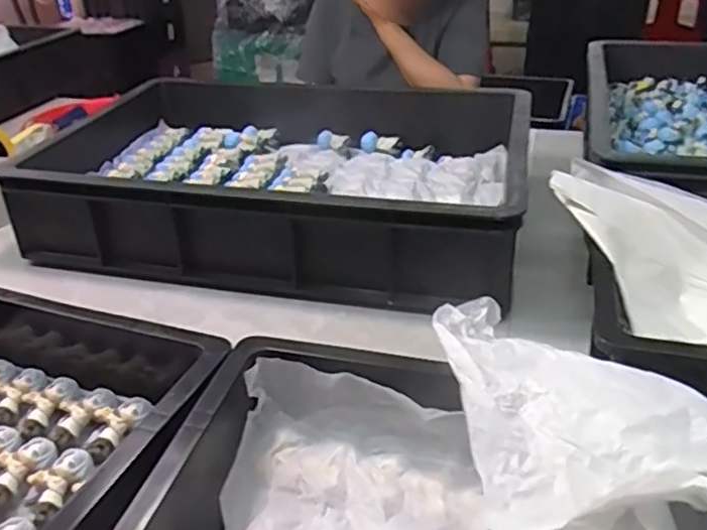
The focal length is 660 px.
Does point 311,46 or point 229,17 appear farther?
point 229,17

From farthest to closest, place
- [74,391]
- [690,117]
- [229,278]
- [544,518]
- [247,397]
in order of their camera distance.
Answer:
[690,117] > [229,278] > [74,391] > [247,397] > [544,518]

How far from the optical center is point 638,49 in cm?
109.5

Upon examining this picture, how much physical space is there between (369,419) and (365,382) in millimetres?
32

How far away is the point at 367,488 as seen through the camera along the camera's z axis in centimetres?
44.4

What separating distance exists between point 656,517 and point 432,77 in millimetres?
994

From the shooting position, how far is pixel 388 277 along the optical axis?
660 millimetres

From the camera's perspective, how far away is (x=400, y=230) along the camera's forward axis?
63.4 centimetres

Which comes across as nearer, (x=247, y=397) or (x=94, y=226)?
(x=247, y=397)

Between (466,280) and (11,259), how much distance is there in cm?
53.2

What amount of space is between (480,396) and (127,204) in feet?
1.46

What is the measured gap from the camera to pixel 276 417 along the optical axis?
1.609 feet

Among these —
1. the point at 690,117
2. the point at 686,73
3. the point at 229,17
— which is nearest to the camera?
the point at 690,117

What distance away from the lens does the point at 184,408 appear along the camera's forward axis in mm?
422

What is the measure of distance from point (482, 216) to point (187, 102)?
581 mm

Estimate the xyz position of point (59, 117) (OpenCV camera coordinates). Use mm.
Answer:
(-530, -266, 1169)

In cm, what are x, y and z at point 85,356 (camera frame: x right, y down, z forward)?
(-23.6, 8.0, 57.1)

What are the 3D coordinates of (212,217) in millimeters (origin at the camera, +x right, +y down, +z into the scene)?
(-143, -49, 664)

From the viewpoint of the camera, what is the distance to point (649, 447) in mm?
363

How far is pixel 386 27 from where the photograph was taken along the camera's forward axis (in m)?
1.18

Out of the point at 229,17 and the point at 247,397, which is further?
the point at 229,17

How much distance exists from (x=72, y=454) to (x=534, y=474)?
31.4 centimetres

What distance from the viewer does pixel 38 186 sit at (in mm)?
687
